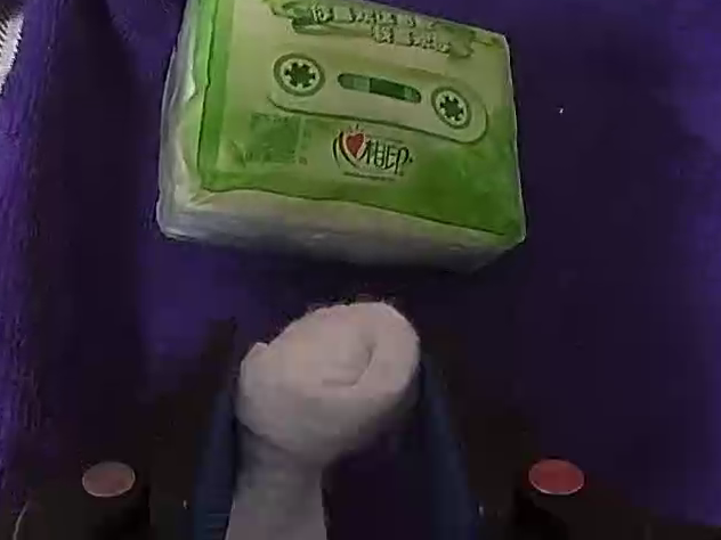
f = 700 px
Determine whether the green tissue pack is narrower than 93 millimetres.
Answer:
yes
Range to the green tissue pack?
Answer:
134 millimetres
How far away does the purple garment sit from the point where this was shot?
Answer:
168 millimetres
